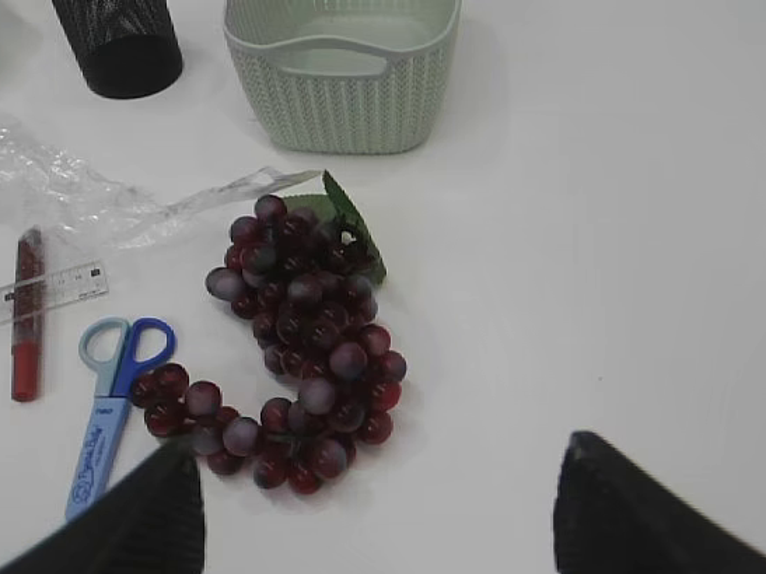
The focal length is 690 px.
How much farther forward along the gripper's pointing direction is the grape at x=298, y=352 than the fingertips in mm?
212 millimetres
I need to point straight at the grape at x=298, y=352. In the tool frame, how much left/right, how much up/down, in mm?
left by 36 millimetres, then down by 92 millimetres
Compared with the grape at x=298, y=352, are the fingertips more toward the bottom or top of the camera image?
bottom
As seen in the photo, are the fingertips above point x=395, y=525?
yes
